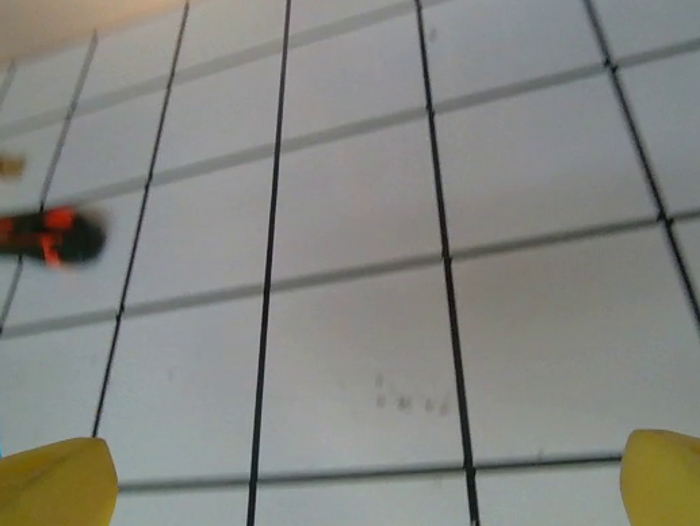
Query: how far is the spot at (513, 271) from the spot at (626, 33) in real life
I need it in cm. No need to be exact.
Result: 16
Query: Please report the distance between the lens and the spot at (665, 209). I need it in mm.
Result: 243
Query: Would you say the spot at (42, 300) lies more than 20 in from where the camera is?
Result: No
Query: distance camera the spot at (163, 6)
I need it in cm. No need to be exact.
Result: 48
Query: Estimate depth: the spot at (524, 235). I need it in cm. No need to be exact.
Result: 26
